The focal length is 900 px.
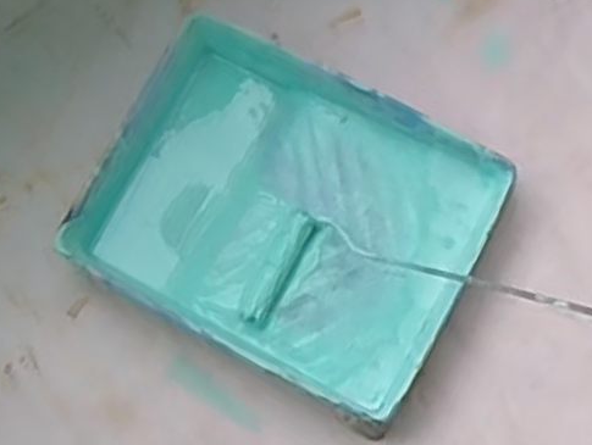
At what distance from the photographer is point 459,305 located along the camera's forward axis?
821 millimetres

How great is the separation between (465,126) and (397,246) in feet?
0.502

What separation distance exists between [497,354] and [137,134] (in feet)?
1.266

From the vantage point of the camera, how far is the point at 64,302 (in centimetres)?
84.6

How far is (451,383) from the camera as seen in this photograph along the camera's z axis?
0.813m

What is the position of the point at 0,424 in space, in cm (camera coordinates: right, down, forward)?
(-27.4, 18.8, 81.2)

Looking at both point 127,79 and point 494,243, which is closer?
point 494,243

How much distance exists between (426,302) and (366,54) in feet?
0.853

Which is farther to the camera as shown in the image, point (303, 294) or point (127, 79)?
point (127, 79)

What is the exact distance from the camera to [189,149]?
84.5cm

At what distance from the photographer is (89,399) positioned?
825 mm

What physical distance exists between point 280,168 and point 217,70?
11.3 centimetres

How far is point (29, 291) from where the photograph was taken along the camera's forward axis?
84.5 cm

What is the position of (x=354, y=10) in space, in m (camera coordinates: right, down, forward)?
(0.057, -0.209, 0.901)

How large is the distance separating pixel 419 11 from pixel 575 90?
167mm

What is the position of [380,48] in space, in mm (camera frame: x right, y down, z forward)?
(82, -170, 889)

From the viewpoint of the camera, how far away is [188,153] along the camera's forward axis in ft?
2.769

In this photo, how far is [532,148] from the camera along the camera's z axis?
87.0 centimetres

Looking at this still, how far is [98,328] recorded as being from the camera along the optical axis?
2.748 feet

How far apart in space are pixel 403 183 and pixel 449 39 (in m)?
0.158
